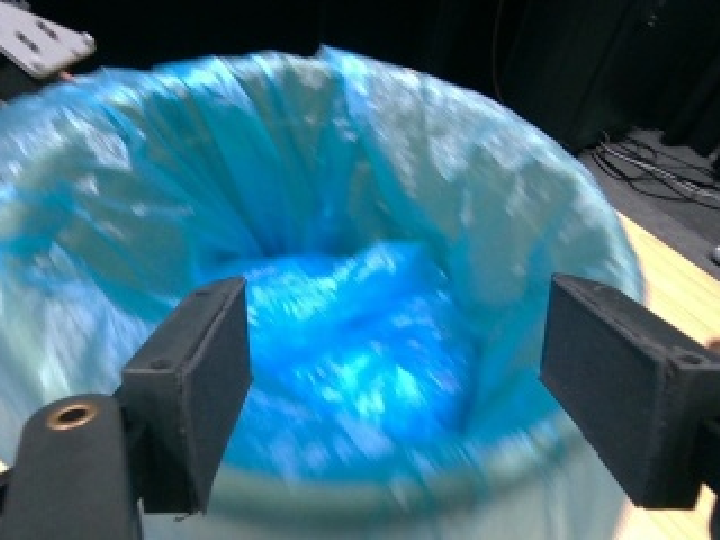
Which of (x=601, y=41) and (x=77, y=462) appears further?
(x=601, y=41)

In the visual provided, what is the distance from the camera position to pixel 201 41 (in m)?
1.311

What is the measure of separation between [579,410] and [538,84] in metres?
1.719

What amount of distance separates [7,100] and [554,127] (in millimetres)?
1645

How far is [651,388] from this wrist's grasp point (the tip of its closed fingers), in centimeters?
5.6

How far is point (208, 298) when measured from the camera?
0.296 ft

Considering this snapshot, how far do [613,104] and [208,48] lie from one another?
1.347m

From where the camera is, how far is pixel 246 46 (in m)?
1.387

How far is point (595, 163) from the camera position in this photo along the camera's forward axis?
183.5 cm

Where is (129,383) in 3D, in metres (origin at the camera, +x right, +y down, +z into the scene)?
(-0.032, 0.016, 0.066)

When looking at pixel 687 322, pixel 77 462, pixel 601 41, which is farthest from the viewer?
pixel 601 41

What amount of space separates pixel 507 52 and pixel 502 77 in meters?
0.082

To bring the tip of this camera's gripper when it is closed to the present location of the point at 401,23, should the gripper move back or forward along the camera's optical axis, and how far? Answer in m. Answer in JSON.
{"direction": "forward", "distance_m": 1.506}

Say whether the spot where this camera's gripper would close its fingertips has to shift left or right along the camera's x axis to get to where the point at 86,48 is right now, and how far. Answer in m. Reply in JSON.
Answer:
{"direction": "left", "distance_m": 0.189}

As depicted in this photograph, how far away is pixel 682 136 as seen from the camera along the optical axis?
77.94 inches

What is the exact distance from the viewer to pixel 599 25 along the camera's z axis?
4.590 ft

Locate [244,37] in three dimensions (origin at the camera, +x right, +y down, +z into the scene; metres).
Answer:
(-0.327, -0.657, 1.369)

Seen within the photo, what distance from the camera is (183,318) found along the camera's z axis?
0.082 meters

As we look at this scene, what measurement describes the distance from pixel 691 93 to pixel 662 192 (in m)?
0.454

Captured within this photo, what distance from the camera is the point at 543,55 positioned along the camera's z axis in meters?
1.531

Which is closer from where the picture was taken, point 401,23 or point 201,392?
point 201,392

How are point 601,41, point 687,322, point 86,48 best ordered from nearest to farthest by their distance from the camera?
point 86,48 → point 687,322 → point 601,41

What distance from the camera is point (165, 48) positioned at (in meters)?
1.270

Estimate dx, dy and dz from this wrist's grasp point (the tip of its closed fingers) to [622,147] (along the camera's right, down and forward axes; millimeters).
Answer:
(1015, -485, 1801)

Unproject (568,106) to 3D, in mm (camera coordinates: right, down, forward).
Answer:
(673, -528, 1585)

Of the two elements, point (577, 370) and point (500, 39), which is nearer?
point (577, 370)

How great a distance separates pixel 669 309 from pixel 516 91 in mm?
1390
